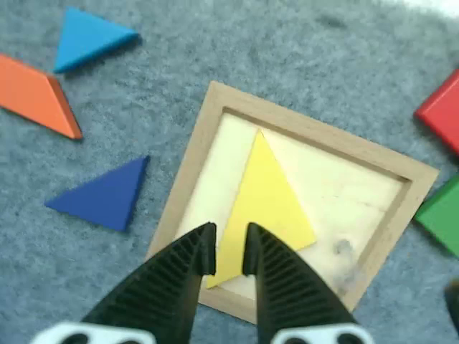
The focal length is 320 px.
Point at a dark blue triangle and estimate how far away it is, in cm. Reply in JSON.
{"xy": [108, 197], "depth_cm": 17.4}
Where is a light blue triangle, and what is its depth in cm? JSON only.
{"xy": [87, 37], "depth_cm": 15.3}
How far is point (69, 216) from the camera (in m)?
0.190
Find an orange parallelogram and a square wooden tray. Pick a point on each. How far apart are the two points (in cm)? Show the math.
Orange parallelogram: pixel (36, 97), depth ≈ 16.4 cm
Square wooden tray: pixel (323, 138), depth ≈ 15.9 cm
Difference across the image ≈ 14.5 cm
Depth difference = 16.4 - 15.9 = 0.5 cm
Straight-line distance = sqrt(difference across the image^2 + depth difference^2) = sqrt(14.5^2 + 0.5^2) = 14.5 cm
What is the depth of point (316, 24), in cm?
15.5
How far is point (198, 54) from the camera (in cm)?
16.2
